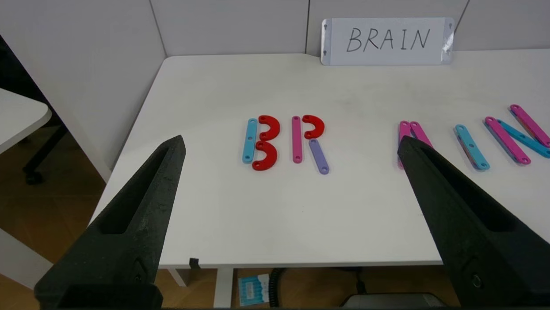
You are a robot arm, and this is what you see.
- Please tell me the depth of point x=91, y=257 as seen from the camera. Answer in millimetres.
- 68mm
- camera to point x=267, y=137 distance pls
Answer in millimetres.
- 575mm
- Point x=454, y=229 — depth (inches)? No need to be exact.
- 3in
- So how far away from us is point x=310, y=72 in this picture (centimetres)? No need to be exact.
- 74cm
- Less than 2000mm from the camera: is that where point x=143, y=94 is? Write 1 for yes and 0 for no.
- 1
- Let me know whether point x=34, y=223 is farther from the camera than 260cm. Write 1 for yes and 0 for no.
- 0
